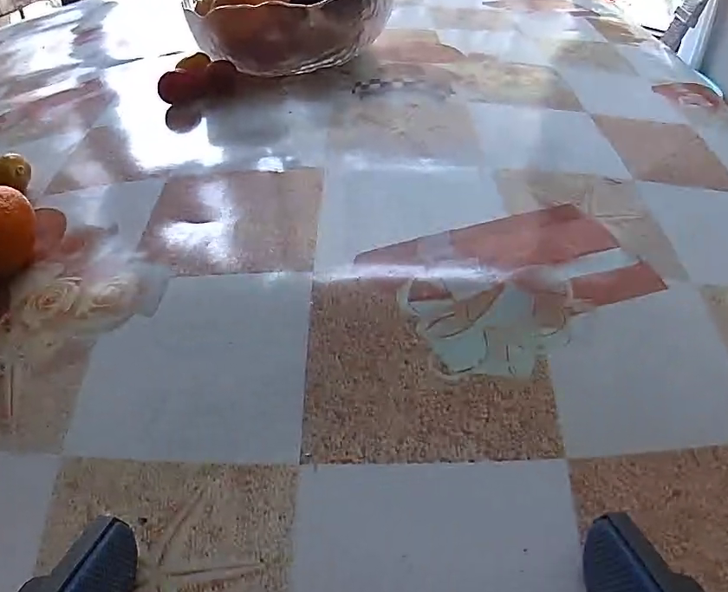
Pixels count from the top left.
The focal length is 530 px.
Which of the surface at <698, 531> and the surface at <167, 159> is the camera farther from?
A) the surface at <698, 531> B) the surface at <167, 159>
B

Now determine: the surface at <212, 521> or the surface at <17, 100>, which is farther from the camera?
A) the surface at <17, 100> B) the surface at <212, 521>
A

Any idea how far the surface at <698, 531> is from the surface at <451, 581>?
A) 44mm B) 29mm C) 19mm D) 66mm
D

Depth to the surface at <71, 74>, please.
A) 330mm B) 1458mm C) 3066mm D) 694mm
A

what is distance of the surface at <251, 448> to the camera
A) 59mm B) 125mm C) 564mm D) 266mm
B

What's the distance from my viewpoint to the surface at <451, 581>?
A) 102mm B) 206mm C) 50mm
A

